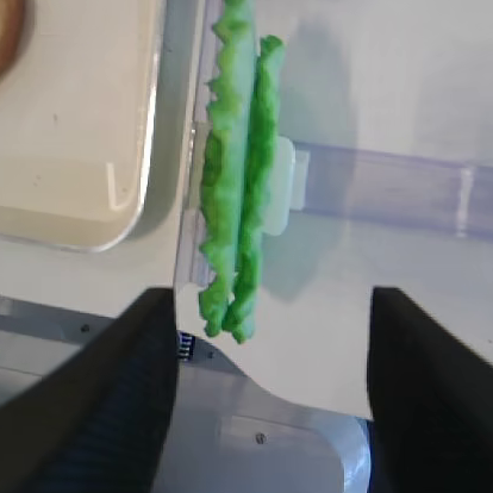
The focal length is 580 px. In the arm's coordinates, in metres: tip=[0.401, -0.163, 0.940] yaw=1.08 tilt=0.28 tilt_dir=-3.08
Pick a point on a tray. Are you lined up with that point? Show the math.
Tray: pixel (38, 160)
Where the gripper would land: (319, 214)
Offset right in the image ~ -0.142 m
Offset up in the image ~ 0.024 m
Image right, in the arm's axes = (cos(yaw), sin(yaw)) = (cos(1.08), sin(1.08)) = (0.471, 0.882)
Image up, in the arm's axes = (-sin(yaw), cos(yaw)) = (-0.882, 0.471)
Move = offset right * image right + offset up * image up = -0.142 * (0.471, 0.882) + 0.024 * (-0.882, 0.471) = (-0.088, -0.114) m
New position = tip + move = (0.401, -0.163) + (-0.088, -0.114) = (0.313, -0.277) m
Distance to move = sqrt((-0.088)**2 + (-0.114)**2) = 0.144 m
Lined up (within 0.02 m)? 0.144 >= 0.02, so no
